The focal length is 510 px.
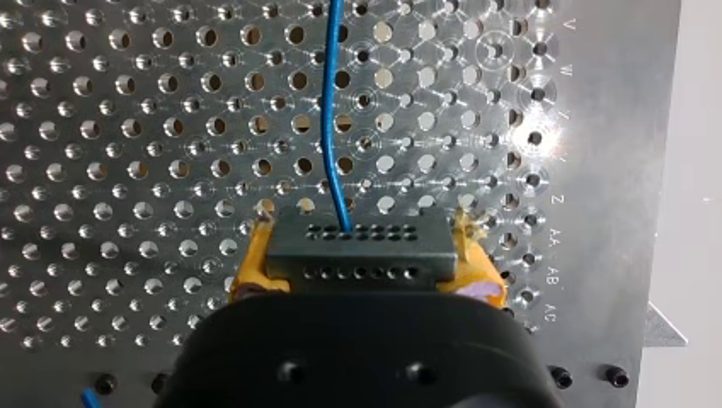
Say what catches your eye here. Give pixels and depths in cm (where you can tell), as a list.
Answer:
- dark multi-hole connector [356, 262]: 11.4 cm
- blue cable [331, 128]

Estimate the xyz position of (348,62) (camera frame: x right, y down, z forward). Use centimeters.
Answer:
(-0.5, -7.0, 24.1)

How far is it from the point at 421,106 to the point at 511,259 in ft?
0.30

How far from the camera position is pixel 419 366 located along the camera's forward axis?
7.5cm

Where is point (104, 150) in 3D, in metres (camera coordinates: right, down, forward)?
(-0.126, -0.029, 0.252)

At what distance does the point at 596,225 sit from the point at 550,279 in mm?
35

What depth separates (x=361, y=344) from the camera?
7.8 centimetres

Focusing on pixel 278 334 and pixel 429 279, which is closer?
pixel 278 334

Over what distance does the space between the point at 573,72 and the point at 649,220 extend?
0.275ft

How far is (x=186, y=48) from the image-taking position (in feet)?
0.79

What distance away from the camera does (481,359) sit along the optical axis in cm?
7.5

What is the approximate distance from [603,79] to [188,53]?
0.642 feet

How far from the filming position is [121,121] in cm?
24.9

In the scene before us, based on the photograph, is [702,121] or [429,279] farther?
[702,121]

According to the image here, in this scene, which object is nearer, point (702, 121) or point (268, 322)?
point (268, 322)

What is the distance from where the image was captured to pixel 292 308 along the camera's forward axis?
85mm

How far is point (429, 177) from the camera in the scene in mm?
252

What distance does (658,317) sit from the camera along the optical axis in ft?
0.95
